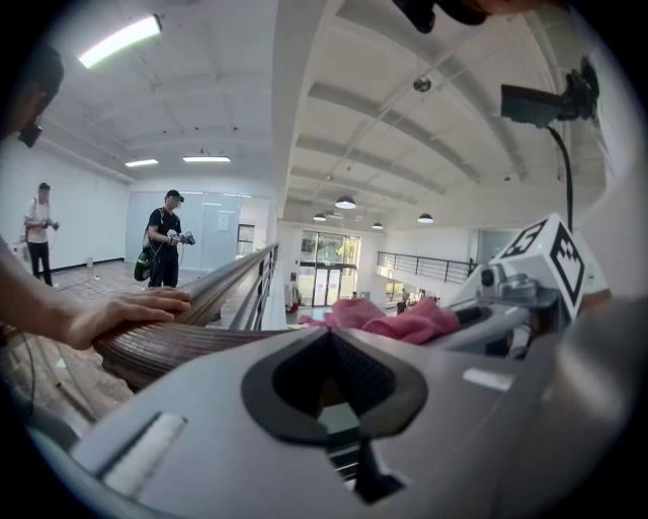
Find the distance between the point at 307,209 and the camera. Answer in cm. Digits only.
722.8
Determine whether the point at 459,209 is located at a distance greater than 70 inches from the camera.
Yep
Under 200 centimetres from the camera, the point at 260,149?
Nope
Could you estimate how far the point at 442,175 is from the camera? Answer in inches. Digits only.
155.1
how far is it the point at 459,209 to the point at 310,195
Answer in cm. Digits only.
598.4
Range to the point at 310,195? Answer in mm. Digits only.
6513
